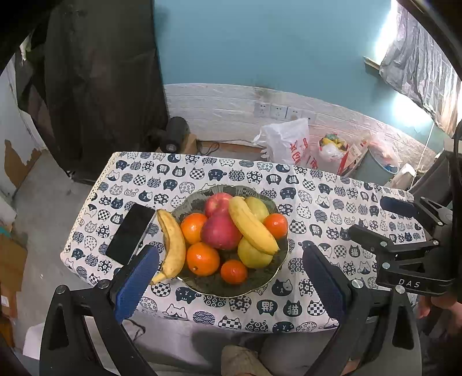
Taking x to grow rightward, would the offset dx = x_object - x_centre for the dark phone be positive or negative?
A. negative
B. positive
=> A.
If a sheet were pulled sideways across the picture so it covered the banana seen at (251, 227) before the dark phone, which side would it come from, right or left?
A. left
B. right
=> B.
